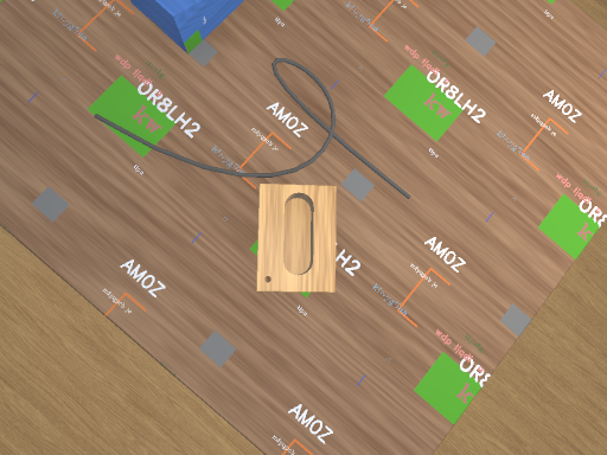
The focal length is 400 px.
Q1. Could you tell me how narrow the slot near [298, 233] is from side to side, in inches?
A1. roughly 0.9 inches

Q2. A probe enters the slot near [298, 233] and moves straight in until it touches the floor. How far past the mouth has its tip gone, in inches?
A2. roughly 0.9 inches

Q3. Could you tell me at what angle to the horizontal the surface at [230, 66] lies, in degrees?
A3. roughly 0 deg

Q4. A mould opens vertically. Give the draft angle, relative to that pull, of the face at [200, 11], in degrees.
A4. roughly 0 deg

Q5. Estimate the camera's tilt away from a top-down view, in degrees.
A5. roughly 7 deg

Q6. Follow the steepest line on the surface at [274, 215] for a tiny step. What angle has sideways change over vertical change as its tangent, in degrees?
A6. roughly 90 deg

